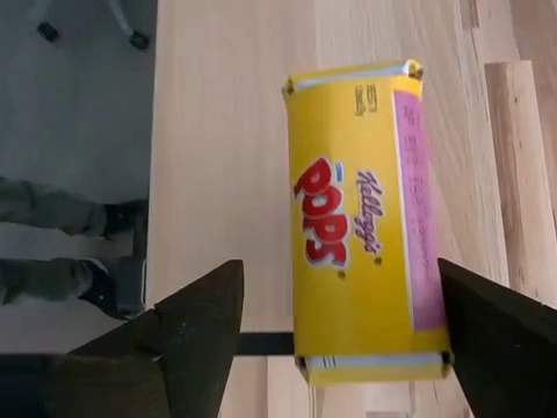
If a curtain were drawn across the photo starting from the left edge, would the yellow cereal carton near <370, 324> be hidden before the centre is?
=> no
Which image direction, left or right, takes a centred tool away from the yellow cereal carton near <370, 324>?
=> left
